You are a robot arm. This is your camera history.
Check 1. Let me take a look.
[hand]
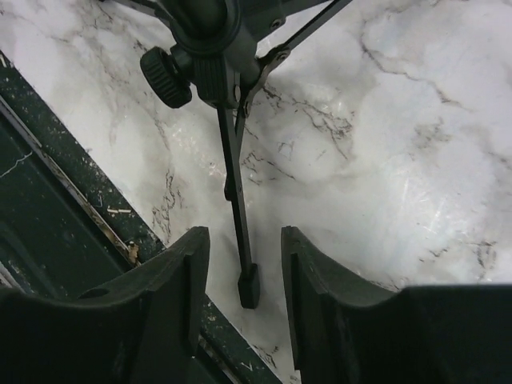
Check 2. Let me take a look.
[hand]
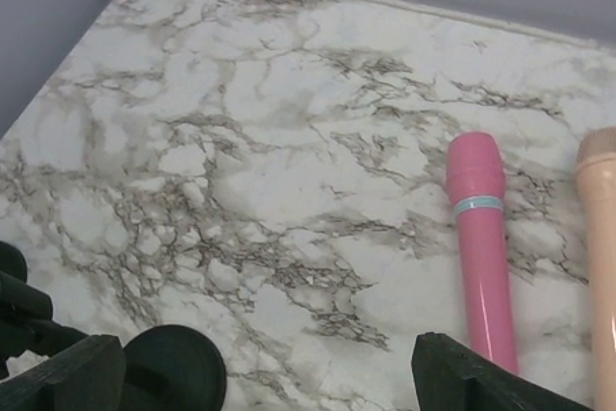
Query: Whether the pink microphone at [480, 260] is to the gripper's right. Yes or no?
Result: Yes.
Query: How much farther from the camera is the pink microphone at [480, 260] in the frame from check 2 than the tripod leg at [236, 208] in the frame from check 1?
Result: 25.7 centimetres.
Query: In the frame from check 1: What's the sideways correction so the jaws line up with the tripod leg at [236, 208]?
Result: 0.3 centimetres left.
